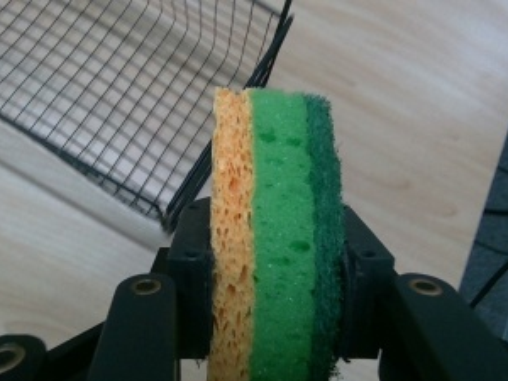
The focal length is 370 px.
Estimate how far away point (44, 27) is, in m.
0.281
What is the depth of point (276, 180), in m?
0.078
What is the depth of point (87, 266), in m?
0.244
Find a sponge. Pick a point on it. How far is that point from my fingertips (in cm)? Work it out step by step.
Where the fingertips would meet: pixel (262, 224), depth ≈ 11.2 cm
Sponge: pixel (276, 207), depth ≈ 7.6 cm
Forward = object depth - fingertip depth = 7.6 - 11.2 = -3.6 cm
Right of the fingertips ≈ 0.0 cm
Down from the fingertips ≈ -0.6 cm
Total distance = √(forward² + right² + down²) = √((-3.6)² + 0.0² + (-0.6)²) = 3.6 cm
